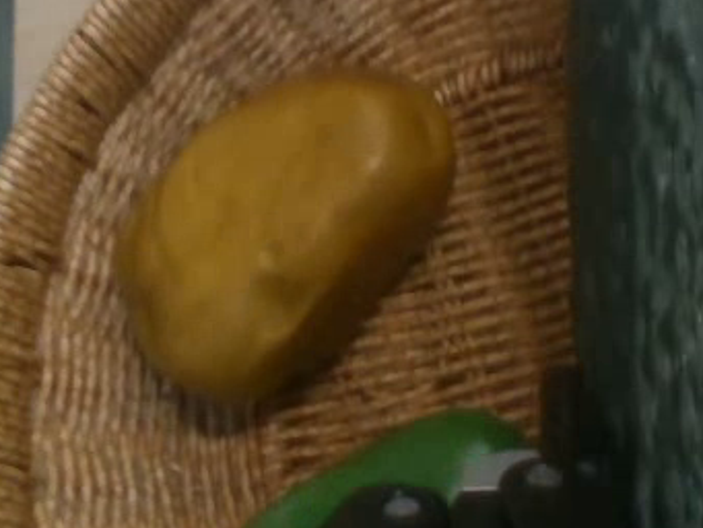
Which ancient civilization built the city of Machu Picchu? The Inca civilization built Machu Picchu.
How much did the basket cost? Can't tell from the photo.
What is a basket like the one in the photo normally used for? It is normally used for holding or carrying things such as fruit and vegetables.
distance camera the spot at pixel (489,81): 331 millimetres
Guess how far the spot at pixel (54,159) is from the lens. 303 millimetres
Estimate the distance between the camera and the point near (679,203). 156 millimetres
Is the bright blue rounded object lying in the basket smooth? The rounded object lying in the basket looks mostly smooth, but it is brownish yellow, not bright blue.
